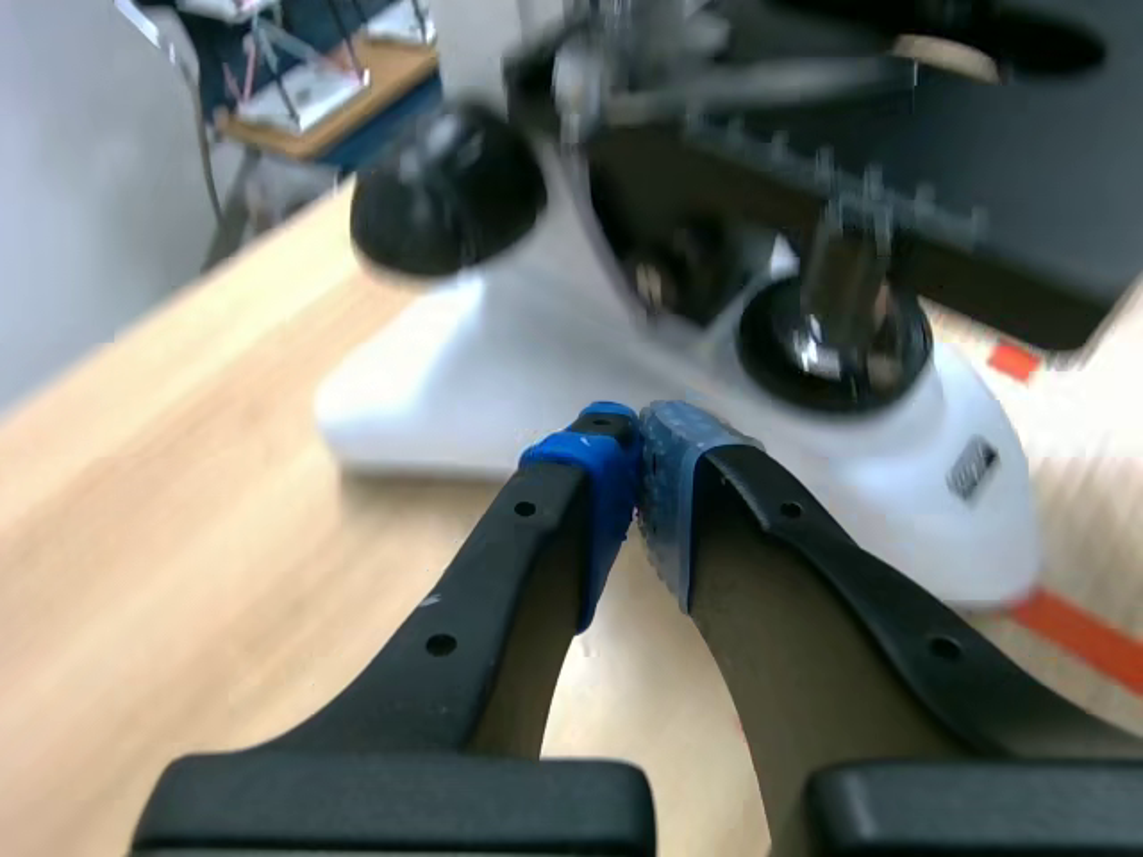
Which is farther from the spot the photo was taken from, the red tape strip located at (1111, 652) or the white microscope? The red tape strip is more distant.
